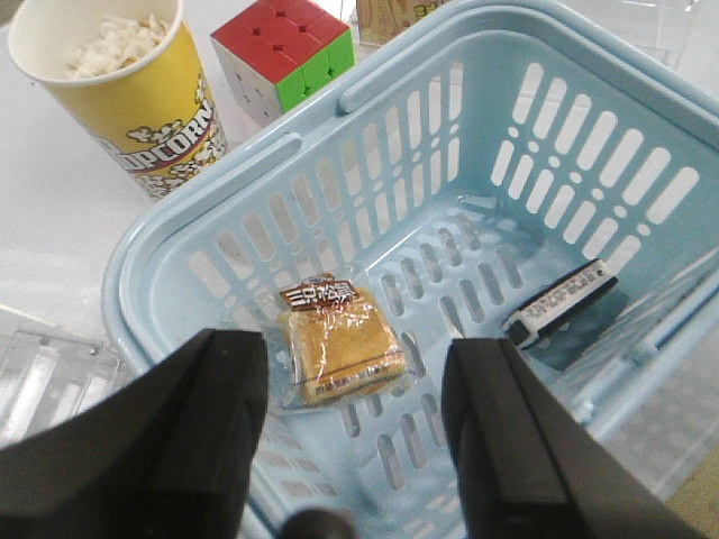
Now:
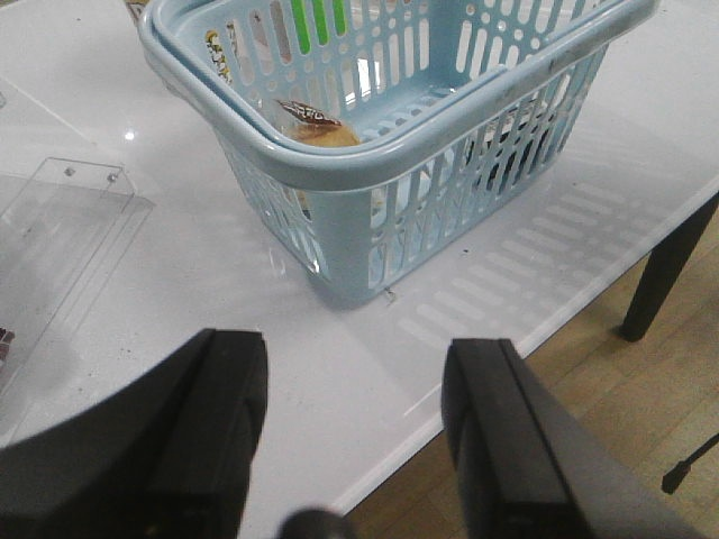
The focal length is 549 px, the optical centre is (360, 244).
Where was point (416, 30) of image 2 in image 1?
[444, 151]
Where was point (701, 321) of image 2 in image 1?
out of view
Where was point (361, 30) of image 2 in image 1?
[379, 177]
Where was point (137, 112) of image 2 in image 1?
[115, 232]
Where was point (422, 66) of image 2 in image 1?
[451, 178]
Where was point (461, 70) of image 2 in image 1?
[497, 183]
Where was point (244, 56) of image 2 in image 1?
[239, 255]
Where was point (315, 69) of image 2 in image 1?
[325, 231]
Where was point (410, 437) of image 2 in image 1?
out of view
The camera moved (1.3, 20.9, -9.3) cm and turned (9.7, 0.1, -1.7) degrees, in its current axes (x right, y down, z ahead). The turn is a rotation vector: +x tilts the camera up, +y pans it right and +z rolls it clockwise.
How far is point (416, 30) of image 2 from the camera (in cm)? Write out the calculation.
In image 1: (444, 151)
Lens distortion: small
Corrected for the turn = (444, 151) rotated by (-9.7, -0.1, 1.7) degrees = (443, 247)
Disparity in y = 247 - 30 = 217 px
Pixels from centre = 247 - 244 = 3 px
Depth = (focal length * move down - pixels from centre * move ahead) / disparity = (549 * 20.9 - 3 * (-9.3)) / 217 = (11474.1 - (-27.9)) / 217 = 11502 / 217 = 53.0 cm
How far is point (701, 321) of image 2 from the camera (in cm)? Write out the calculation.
In image 1: out of view, so can't triangulate
Depth by eye: about 131.3 cm
